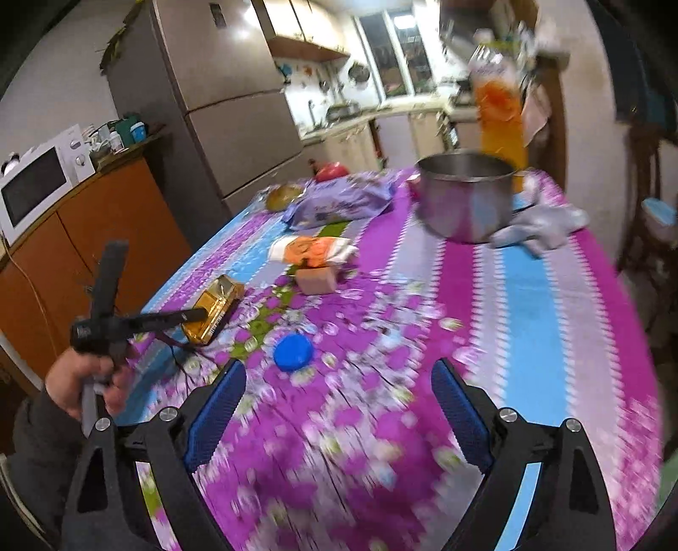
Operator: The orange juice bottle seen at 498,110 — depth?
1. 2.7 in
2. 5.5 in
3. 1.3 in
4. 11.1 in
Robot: 4. 11.1 in
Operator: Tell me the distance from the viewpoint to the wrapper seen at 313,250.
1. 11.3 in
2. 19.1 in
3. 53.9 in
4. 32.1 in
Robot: 1. 11.3 in
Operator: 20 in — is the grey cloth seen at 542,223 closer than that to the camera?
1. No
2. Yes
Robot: 2. Yes
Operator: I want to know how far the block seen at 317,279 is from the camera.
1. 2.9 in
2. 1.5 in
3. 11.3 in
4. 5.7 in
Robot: 3. 11.3 in
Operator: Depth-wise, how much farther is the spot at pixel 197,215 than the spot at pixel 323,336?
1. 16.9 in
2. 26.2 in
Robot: 2. 26.2 in
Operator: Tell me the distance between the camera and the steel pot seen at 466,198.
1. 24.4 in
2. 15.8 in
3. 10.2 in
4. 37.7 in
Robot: 3. 10.2 in
